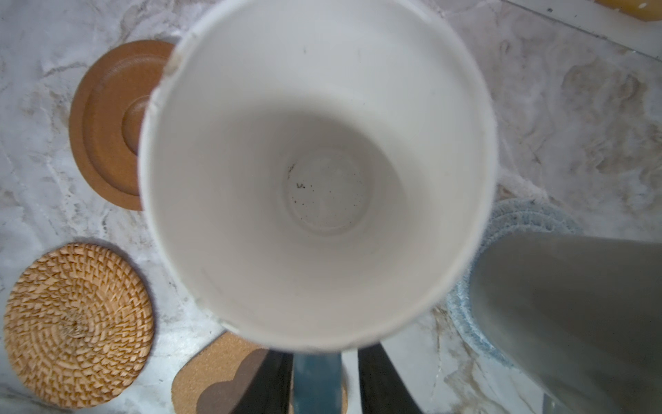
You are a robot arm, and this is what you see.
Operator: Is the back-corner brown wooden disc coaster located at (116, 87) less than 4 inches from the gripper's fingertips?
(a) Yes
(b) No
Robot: b
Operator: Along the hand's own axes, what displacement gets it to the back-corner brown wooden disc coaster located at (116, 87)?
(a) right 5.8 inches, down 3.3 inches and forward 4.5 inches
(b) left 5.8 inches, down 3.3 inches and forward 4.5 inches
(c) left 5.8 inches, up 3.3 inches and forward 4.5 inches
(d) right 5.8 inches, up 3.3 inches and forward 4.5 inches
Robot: c
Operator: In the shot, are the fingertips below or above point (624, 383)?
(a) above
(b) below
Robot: a
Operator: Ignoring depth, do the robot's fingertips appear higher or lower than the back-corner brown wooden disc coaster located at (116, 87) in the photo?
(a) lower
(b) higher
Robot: a
